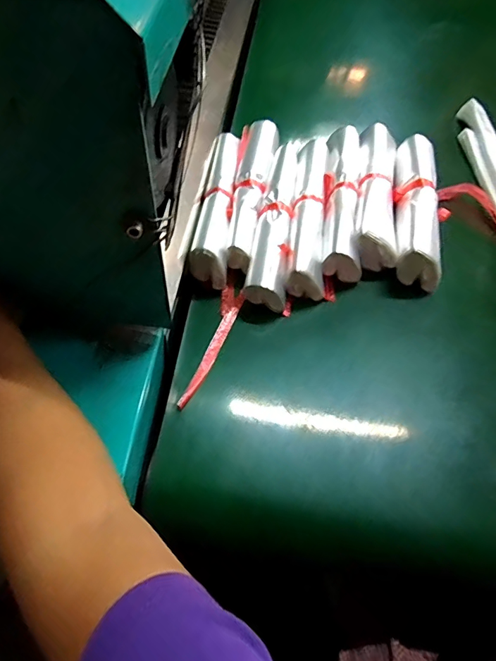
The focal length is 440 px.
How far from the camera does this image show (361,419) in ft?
1.497

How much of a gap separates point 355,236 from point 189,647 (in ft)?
1.318

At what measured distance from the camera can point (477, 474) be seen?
0.423 meters

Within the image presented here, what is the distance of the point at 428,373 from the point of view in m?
0.474

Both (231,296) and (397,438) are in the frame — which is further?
(231,296)

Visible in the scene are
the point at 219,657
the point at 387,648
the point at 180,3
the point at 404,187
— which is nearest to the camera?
the point at 219,657

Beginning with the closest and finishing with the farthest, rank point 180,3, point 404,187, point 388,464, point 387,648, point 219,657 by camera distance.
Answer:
point 219,657
point 180,3
point 388,464
point 387,648
point 404,187

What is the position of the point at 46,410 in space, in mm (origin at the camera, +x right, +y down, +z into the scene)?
(-129, 50, 273)

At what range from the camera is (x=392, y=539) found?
15.94 inches

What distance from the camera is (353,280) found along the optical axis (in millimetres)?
503

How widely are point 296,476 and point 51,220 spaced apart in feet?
1.009

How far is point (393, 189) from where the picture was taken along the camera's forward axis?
1.745ft

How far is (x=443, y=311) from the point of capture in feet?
1.683

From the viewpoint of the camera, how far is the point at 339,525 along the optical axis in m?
0.409

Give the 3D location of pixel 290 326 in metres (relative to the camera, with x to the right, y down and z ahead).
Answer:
(0.045, -0.006, 0.486)

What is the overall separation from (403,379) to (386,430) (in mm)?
60

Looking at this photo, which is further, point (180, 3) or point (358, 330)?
point (358, 330)

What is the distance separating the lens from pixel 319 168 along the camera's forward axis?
516 millimetres

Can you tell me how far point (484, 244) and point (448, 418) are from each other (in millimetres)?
238

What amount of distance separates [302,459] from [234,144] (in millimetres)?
379

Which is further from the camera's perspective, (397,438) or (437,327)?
(437,327)

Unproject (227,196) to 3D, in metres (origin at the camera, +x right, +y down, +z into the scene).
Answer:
(-0.025, -0.156, 0.490)

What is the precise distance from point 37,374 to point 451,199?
0.552m
